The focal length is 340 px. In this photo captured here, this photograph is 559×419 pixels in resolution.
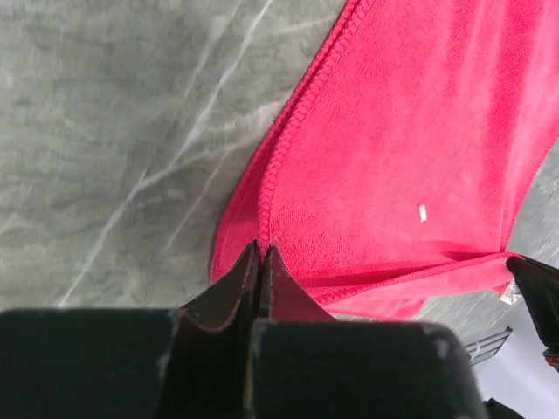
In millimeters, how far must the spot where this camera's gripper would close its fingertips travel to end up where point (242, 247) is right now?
42

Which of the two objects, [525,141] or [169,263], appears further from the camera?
[525,141]

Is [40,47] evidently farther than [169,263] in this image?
No

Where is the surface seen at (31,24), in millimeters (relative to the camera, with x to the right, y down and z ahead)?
(-77, -58, 106)

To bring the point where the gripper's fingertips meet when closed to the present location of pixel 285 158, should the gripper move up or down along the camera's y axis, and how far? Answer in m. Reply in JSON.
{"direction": "up", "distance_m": 0.044}

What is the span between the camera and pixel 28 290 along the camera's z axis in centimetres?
14.5

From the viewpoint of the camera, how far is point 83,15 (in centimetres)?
11.1

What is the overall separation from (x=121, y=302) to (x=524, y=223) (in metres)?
0.475

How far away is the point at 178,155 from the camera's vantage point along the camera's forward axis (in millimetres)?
151

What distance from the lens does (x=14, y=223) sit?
13.0 centimetres

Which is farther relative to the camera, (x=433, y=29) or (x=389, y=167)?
(x=389, y=167)

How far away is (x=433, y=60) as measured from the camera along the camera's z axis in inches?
7.56

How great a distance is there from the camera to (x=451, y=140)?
0.236 m

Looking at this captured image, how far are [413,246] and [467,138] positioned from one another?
0.088 m

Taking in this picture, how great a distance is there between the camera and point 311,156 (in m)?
0.180

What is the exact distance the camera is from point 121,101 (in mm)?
129

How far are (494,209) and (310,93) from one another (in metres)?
0.224

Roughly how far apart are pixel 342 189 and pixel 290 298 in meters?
0.126

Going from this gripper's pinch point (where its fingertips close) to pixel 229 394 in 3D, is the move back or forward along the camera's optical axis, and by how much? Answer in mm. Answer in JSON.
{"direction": "back", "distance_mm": 84}

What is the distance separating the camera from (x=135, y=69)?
4.97 inches

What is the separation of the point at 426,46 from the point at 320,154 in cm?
8.3

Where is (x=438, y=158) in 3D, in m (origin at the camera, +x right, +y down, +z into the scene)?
(0.112, -0.037, 0.238)

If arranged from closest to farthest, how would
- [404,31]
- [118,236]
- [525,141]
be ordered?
1. [118,236]
2. [404,31]
3. [525,141]

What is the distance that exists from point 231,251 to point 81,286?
73mm

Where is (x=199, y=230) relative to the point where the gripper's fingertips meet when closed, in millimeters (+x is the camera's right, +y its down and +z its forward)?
(-35, -8, 27)

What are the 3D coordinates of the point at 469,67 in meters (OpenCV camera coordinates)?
(0.119, -0.090, 0.211)

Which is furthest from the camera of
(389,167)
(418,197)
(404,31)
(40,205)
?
(418,197)
